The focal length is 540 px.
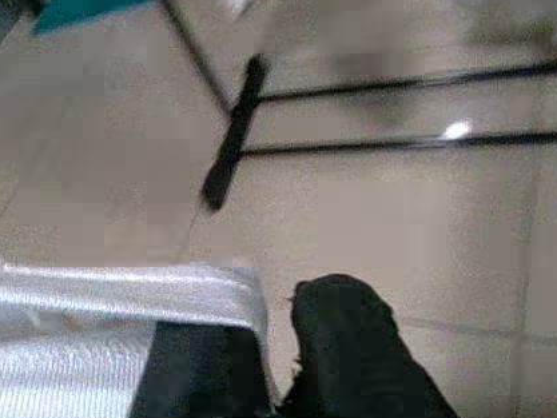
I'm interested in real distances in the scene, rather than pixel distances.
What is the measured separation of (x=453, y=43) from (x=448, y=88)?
0.338ft

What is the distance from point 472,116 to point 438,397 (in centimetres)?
87.9

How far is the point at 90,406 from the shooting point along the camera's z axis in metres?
0.084

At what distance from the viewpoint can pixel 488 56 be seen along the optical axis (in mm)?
936

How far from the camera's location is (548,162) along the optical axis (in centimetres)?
80.8

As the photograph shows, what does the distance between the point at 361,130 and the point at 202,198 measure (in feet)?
0.997

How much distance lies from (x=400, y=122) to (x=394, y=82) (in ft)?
0.293

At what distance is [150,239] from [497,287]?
1.877 feet

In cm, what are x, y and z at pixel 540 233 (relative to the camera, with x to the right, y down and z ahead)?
(35.1, 3.4, 75.2)

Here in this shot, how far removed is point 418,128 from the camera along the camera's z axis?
90.2 centimetres

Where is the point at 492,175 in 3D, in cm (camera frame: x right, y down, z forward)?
(31.3, -4.7, 82.2)

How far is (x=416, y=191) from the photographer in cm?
84.4

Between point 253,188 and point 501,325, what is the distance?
1.481ft

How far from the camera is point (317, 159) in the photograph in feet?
3.079

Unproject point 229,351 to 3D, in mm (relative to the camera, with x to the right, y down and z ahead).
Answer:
(-6, 18, 67)

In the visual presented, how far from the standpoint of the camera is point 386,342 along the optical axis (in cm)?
7.1

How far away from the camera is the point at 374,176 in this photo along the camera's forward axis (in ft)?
2.884

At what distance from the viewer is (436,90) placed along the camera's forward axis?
935 millimetres
